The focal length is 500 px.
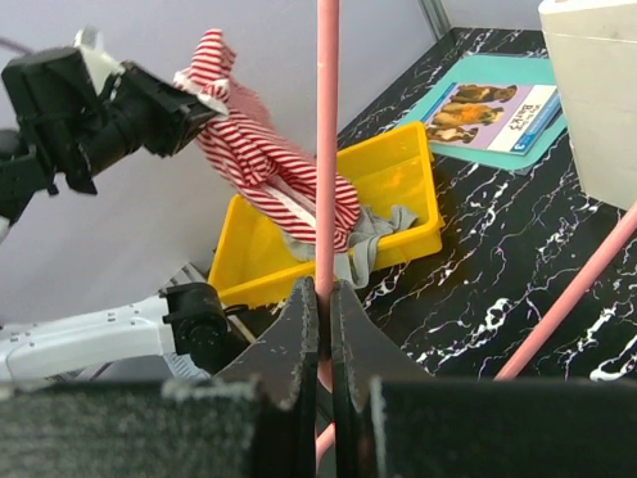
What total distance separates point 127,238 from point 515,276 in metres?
0.65

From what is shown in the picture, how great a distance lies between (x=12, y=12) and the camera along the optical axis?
69.5cm

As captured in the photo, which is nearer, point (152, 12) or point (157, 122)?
point (157, 122)

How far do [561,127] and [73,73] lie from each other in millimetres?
630

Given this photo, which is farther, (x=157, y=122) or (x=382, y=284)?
(x=382, y=284)

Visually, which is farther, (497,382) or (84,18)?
(84,18)

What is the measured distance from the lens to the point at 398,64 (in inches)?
41.69

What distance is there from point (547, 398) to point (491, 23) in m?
1.10

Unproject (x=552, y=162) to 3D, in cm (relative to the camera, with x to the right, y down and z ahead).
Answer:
(32.3, -10.5, 67.9)

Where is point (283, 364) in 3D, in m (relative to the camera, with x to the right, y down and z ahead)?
(-0.006, 0.021, 0.084)

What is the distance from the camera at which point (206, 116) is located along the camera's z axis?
0.58 meters

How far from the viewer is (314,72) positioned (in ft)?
3.17

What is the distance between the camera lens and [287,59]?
3.048 ft

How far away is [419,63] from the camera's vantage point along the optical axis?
3.438 ft

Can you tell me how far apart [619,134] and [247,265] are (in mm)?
587

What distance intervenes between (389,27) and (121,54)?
1.761ft

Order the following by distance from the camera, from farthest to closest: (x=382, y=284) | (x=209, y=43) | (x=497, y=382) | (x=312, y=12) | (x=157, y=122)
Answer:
(x=312, y=12) → (x=382, y=284) → (x=209, y=43) → (x=157, y=122) → (x=497, y=382)

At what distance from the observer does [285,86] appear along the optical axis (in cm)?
94.6

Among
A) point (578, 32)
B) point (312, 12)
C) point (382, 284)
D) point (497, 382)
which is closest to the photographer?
point (497, 382)

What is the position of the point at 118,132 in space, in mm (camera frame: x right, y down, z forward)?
(-202, -107, 509)

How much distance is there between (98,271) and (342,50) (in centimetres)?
61.6

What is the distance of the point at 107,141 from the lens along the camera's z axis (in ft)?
1.63

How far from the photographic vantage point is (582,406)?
3.3 cm
